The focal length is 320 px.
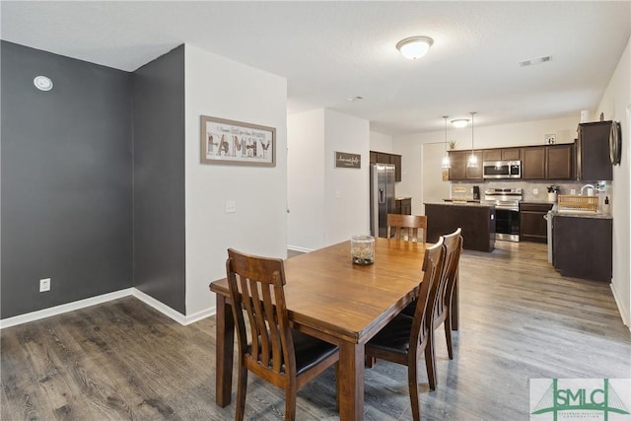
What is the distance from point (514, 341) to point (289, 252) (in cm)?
383

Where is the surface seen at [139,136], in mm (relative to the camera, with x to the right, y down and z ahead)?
(-1922, -807, 3549)

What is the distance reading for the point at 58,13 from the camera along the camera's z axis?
2.40m

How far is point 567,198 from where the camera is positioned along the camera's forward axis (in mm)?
4523

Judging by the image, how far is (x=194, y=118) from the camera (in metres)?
3.00

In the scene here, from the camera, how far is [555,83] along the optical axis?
4203 mm

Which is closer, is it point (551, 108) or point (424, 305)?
point (424, 305)

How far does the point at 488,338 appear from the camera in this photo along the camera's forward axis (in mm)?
2631

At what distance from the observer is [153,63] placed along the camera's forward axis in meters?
3.31

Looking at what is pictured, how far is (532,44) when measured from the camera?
301 centimetres

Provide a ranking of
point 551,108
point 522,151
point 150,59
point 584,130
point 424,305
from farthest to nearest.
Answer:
point 522,151, point 551,108, point 584,130, point 150,59, point 424,305

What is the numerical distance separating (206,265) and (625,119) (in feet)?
13.9

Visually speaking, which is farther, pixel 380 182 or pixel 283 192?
pixel 380 182

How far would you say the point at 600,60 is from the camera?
3432 mm

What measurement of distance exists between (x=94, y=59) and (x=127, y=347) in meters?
2.79

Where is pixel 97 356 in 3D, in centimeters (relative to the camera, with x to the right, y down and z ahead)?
(-163, 109, 243)

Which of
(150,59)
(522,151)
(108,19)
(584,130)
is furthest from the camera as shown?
(522,151)

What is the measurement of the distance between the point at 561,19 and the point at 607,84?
97.4 inches

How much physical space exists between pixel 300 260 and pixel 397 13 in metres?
1.99

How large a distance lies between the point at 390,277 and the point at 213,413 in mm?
1262

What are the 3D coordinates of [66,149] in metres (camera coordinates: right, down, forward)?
(-2.45, -0.60, 3.20)

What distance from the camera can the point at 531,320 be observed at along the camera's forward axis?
295 cm

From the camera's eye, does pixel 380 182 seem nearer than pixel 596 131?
No
